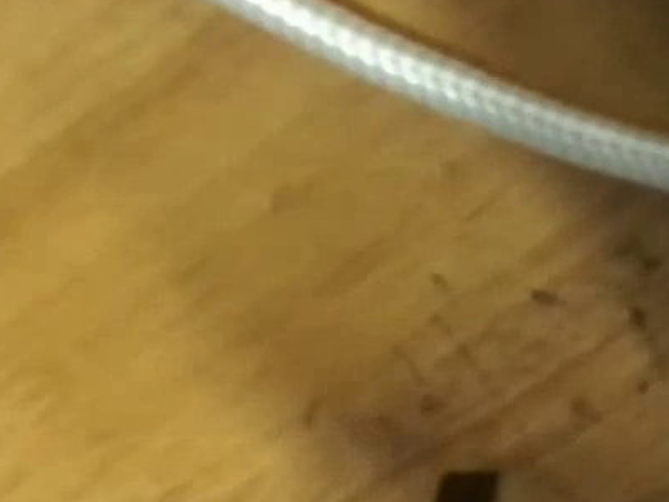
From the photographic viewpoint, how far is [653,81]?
13.2 centimetres

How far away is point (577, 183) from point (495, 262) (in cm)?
1.4

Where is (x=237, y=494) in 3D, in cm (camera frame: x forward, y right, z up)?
(17.4, -1.3, -3.3)

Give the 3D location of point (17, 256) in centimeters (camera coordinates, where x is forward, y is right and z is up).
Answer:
(16.4, -3.8, -0.1)

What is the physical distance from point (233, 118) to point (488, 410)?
0.156 ft

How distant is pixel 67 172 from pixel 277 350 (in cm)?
3.2

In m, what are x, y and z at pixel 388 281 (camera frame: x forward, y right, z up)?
(0.152, 0.007, -0.004)

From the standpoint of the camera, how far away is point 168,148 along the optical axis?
0.152m

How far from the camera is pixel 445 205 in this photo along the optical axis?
145mm

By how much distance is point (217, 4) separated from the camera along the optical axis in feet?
0.465

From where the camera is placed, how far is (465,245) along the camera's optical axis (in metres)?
0.147

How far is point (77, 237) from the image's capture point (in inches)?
6.31

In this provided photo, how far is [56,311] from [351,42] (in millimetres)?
57

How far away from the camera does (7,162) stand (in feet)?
0.517

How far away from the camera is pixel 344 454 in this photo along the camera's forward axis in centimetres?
16.6

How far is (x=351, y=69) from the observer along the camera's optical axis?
0.136m

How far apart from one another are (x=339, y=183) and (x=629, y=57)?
3.7 centimetres
